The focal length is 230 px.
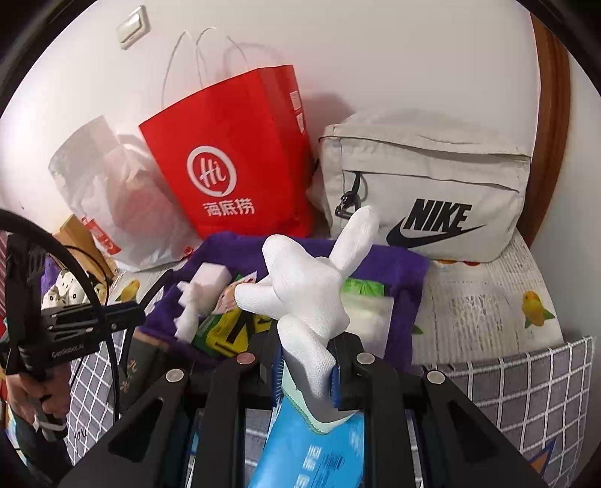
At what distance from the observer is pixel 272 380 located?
70mm

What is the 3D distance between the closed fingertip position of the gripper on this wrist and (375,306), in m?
0.13

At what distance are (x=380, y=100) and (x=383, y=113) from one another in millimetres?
86

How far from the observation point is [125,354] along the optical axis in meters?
0.17

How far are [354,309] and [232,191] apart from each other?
23.1cm

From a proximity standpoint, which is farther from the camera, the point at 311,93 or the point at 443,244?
the point at 311,93

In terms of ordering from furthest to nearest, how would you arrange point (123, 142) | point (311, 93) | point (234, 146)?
point (123, 142) → point (311, 93) → point (234, 146)

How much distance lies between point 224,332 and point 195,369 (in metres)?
0.07

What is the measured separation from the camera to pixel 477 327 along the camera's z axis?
0.22 m

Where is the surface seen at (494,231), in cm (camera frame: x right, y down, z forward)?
(27.0, -3.4, 24.6)

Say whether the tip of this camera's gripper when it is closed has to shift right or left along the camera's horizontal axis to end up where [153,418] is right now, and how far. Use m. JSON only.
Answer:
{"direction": "left", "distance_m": 0.047}

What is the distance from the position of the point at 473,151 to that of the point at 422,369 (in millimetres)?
274

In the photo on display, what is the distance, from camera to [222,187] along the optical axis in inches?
12.30

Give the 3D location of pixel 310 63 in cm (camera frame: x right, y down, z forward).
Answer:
(0.9, -31.4, 28.1)

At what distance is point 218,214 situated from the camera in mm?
358

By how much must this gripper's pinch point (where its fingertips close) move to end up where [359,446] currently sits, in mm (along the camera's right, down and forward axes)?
(41, 113, 1)

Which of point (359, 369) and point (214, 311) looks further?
point (214, 311)

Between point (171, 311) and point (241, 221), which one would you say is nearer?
point (171, 311)

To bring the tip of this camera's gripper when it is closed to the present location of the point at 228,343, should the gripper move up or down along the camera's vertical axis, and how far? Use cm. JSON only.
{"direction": "down", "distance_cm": 6.9}

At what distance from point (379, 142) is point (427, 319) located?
0.23 metres

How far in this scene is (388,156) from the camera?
25.2 centimetres

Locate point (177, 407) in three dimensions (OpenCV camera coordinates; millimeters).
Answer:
(-37, 44, 49)

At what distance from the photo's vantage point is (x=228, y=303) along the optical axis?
0.29 metres

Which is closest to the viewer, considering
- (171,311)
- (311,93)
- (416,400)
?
(416,400)

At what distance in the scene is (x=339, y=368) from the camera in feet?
0.25

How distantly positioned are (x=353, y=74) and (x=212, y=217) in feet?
1.13

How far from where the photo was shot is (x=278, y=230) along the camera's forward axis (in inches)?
13.91
